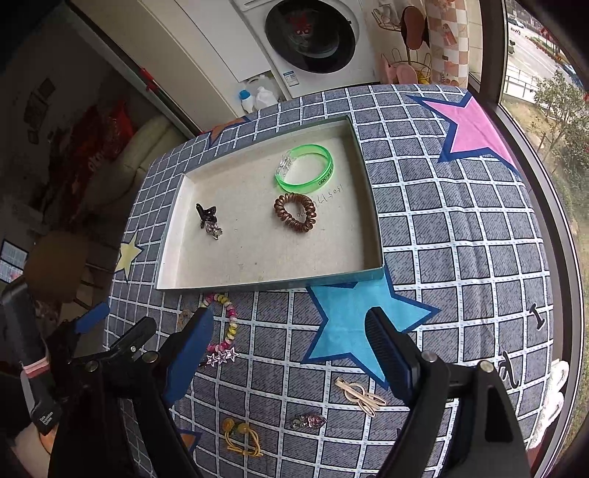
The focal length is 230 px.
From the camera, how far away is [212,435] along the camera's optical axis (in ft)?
0.668

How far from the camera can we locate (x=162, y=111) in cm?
100.4

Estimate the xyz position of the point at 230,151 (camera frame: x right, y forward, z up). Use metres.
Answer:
(-0.089, 0.320, 0.154)

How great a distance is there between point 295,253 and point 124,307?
0.367 metres

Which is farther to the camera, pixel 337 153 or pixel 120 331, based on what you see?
pixel 120 331

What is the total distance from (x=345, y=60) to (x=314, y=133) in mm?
953

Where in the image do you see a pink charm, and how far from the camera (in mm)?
[309, 421], 174 mm

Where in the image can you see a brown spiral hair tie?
[295,212]

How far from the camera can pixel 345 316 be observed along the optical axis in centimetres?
20.6

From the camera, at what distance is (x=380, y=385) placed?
0.552ft

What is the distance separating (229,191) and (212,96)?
981 millimetres

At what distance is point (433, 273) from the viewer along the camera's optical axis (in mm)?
186

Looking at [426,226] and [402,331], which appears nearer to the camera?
[402,331]

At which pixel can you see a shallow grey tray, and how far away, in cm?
[258, 285], 22.1 cm

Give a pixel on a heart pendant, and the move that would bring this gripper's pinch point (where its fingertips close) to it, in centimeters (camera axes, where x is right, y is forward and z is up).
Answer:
(214, 231), offset (-10.2, 17.0, 6.4)

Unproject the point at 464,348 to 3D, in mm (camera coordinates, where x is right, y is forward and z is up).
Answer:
(162, 147, -90)

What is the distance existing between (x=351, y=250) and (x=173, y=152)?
0.503 m

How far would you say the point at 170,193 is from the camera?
0.410 meters

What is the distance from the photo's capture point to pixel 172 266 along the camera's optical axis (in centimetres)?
31.1

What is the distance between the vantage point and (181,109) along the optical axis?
0.915 m

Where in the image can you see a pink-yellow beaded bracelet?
(226, 324)

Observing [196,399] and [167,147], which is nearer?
[196,399]

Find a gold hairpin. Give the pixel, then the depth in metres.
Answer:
(359, 395), 0.170 metres
